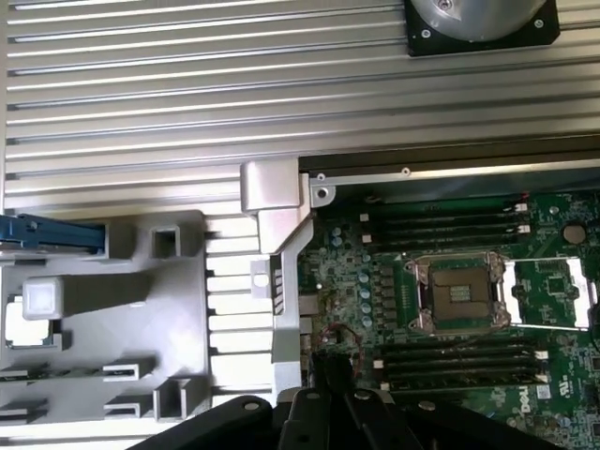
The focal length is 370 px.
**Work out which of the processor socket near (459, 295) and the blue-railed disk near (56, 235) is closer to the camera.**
Looks like the blue-railed disk.

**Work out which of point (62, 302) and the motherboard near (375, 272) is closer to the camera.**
Looks like point (62, 302).

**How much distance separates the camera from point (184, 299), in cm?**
37.5 cm from the camera.

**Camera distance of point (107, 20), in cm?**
The camera is 41.9 cm from point (107, 20).

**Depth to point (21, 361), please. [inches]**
Depth: 14.7 in.

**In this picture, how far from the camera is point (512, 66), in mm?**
Roughly 393 mm.

